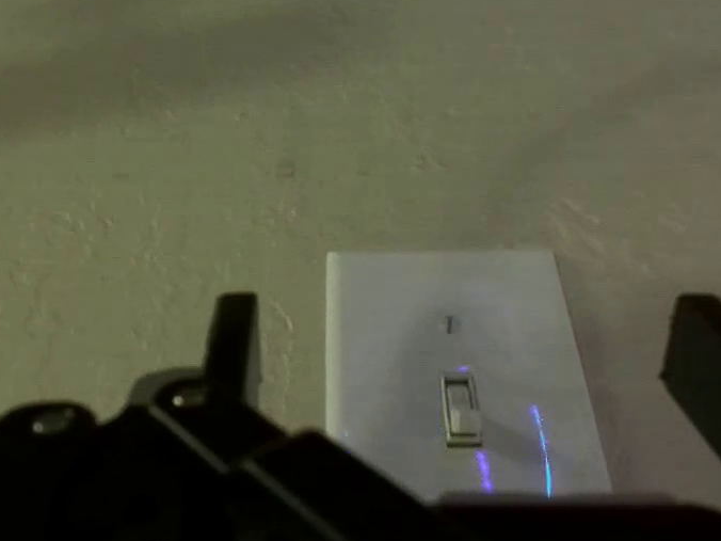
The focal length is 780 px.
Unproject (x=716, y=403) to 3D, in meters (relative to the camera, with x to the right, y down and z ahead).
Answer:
(0.065, 0.024, 0.147)

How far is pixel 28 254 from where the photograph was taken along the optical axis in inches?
10.96

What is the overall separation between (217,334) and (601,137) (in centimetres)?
22.1

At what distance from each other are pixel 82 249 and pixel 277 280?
73 mm

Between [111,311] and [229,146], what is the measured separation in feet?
0.28

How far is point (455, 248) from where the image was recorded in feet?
0.93

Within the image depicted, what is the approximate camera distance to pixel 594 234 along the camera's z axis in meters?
0.29

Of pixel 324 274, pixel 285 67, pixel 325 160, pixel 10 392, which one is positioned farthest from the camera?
pixel 285 67

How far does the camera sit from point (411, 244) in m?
0.28

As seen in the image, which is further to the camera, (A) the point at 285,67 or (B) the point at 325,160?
(A) the point at 285,67

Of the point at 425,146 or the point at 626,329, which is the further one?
the point at 425,146

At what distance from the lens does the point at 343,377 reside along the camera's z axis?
0.25 m

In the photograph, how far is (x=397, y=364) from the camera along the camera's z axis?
0.25 metres

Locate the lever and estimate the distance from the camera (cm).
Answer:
(466, 420), 24.0 cm

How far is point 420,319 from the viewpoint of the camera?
262 millimetres

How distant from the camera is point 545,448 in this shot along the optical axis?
0.23m

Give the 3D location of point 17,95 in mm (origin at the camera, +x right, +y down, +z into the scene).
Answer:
(-147, -75, 327)

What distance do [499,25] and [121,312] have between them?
0.21 meters
